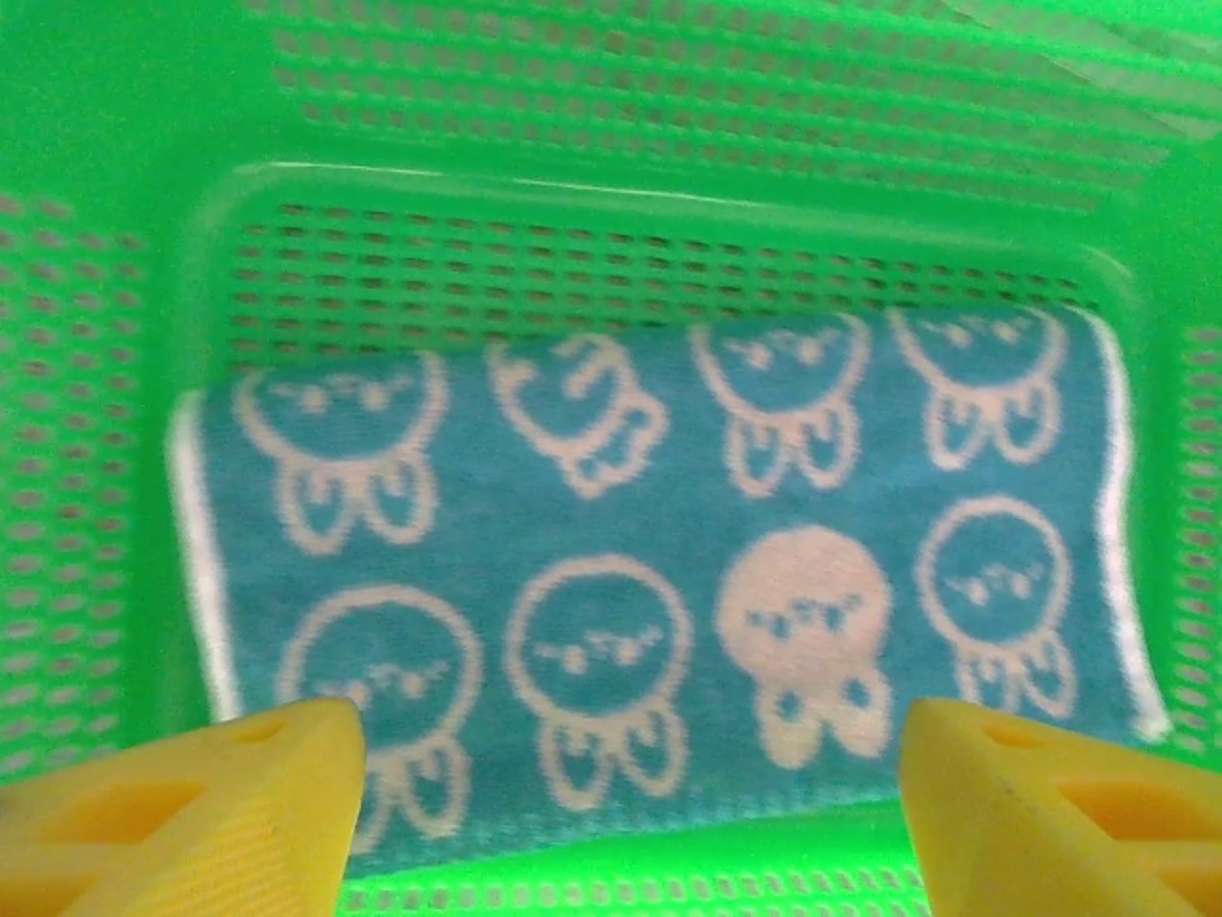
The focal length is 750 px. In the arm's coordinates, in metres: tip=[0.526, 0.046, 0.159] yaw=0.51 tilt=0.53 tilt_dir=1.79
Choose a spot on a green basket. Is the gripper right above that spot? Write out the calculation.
Green basket: pixel (115, 383)
Spot straight below the gripper: (562, 614)
Gap right in the image: about -0.109 m
Gap up in the image: about 0.057 m
Image right, in the arm's axes = (cos(yaw), sin(yaw)) = (cos(0.51), sin(0.51)) = (0.873, 0.488)
Image up, in the arm's axes = (-sin(yaw), cos(yaw)) = (-0.488, 0.873)
Move = gap right * image right + gap up * image up = -0.109 * (0.873, 0.488) + 0.057 * (-0.488, 0.873) = (-0.123, -0.003) m
Target = tip + move = (0.526, 0.046) + (-0.123, -0.003) = (0.403, 0.043) m
Distance to move = sqrt((-0.123)^2 + (-0.003)^2) = 0.123 m
Lined up (within 0.02 m)? 0.123 >= 0.02, so no
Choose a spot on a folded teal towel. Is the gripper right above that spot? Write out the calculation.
Folded teal towel: pixel (669, 574)
Spot straight below the gripper: (562, 614)
Gap right in the image: about 0.030 m
Gap up in the image: about 0.010 m
Image right, in the arm's axes = (cos(yaw), sin(yaw)) = (cos(0.51), sin(0.51)) = (0.873, 0.488)
Image up, in the arm's axes = (-sin(yaw), cos(yaw)) = (-0.488, 0.873)
Move = gap right * image right + gap up * image up = 0.030 * (0.873, 0.488) + 0.010 * (-0.488, 0.873) = (0.021, 0.023) m
Target = tip + move = (0.526, 0.046) + (0.021, 0.023) = (0.547, 0.069) m
Distance to move = sqrt(0.021^2 + 0.023^2) = 0.031 m
Lined up (within 0.02 m)? 0.031 >= 0.02, so no
